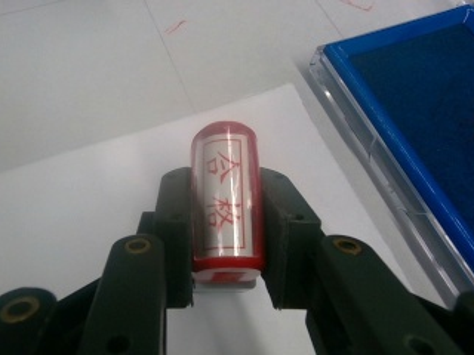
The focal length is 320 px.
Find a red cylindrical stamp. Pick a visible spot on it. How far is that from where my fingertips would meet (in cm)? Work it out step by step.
Where the fingertips would meet: at (218, 195), depth: about 11.2 cm
Red cylindrical stamp: at (227, 215), depth: about 8.5 cm
Ahead = object depth - fingertip depth = 8.5 - 11.2 = -2.7 cm
Right of the fingertips: about 0.0 cm
Down from the fingertips: about 0.4 cm
Distance = sqrt(ahead^2 + right^2 + down^2) = sqrt((-2.7)^2 + 0.0^2 + 0.4^2) = 2.7 cm
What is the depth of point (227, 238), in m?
0.082
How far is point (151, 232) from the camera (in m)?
0.081
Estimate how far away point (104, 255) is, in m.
0.123
